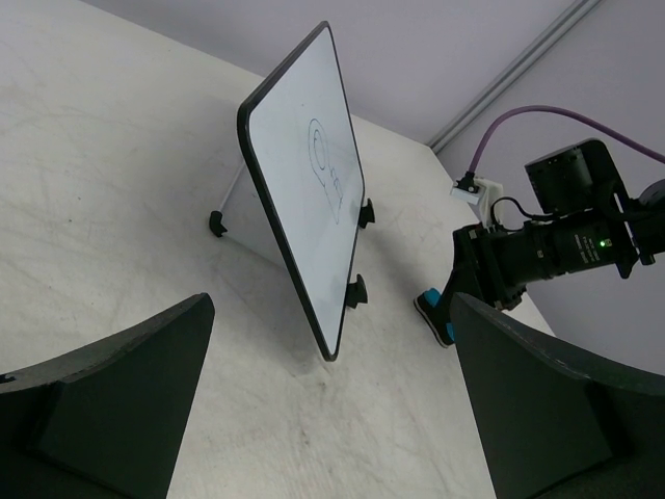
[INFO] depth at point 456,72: 0.84 m
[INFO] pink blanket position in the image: No pink blanket in view
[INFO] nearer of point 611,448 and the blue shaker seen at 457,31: Blue shaker not found
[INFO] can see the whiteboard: Yep
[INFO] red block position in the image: Not found
